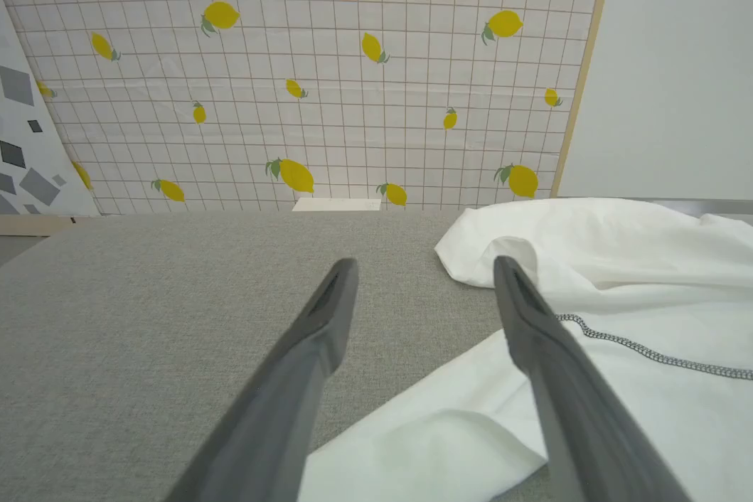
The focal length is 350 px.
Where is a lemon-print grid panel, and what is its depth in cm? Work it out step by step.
Pixel: (316, 107)
Endpoints: (46, 107), (572, 107)
Size in pixels = 572 - 46 = 526 px
True size: about 125.7 cm
Distance = focal length * true size / size in pixels = 350 * 125.7 / 526 = 83.6 cm
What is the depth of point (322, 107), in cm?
81.9
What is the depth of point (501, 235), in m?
0.297
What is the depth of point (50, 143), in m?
0.838
